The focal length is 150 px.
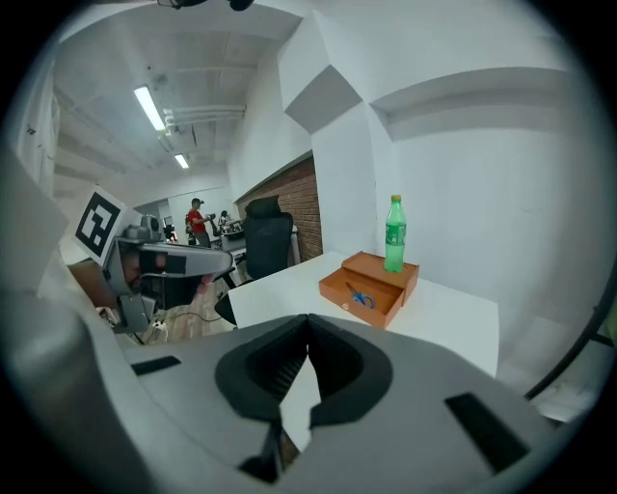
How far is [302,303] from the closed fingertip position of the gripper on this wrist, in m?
0.382

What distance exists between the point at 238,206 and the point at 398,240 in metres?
5.005

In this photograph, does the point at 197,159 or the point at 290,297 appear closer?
the point at 290,297

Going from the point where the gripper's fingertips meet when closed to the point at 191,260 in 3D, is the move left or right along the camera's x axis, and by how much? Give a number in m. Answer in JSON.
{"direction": "left", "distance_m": 0.120}

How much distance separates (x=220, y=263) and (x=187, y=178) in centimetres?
616.8

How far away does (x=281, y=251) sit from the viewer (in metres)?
1.113

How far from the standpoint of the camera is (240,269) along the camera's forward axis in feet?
8.567

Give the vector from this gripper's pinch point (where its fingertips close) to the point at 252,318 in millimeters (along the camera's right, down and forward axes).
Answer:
(-169, 181, 302)

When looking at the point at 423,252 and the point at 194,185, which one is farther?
the point at 194,185

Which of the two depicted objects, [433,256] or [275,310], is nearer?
[275,310]

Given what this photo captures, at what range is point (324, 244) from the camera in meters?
0.962

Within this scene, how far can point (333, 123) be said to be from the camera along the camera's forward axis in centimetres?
60.8

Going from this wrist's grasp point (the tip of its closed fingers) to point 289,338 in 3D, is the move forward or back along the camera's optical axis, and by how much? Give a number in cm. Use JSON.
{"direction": "back", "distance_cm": 2.5}

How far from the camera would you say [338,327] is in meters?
0.086

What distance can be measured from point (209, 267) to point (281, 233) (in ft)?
3.142

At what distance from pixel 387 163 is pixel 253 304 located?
2.633ft

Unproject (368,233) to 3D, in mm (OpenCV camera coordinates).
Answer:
(278, -52, 640)

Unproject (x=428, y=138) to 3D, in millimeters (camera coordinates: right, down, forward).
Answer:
(508, -448, 427)

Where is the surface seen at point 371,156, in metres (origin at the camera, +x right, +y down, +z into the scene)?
(0.259, -0.359, 0.517)

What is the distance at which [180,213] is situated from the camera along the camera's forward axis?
4124 mm

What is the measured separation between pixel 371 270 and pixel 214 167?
20.031 feet

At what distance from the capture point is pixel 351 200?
0.675 metres

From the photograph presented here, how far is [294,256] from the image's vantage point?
1754 mm

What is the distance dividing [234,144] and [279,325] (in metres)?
4.036

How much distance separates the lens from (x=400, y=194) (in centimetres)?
62.4

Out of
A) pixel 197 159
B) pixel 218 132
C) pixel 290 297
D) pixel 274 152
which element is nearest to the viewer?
pixel 290 297

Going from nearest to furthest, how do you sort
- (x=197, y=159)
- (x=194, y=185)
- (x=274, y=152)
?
(x=274, y=152) → (x=197, y=159) → (x=194, y=185)
